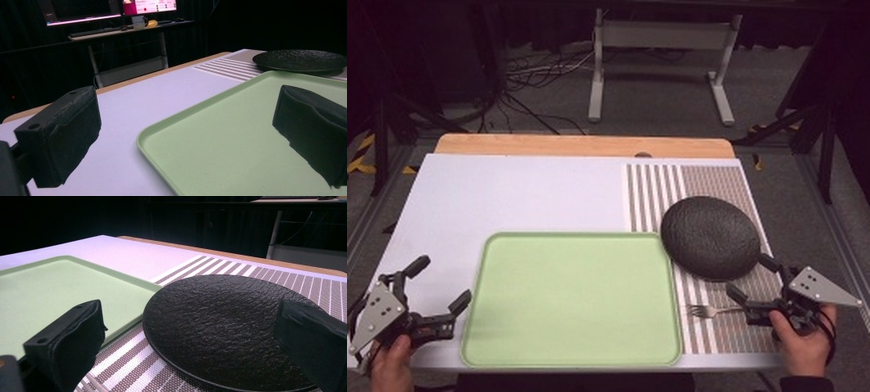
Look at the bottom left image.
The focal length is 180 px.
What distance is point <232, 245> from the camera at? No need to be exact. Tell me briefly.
180 cm or so.
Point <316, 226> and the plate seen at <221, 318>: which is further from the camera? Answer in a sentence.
That's point <316, 226>.
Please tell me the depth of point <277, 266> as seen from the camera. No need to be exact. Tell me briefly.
39 cm, roughly.
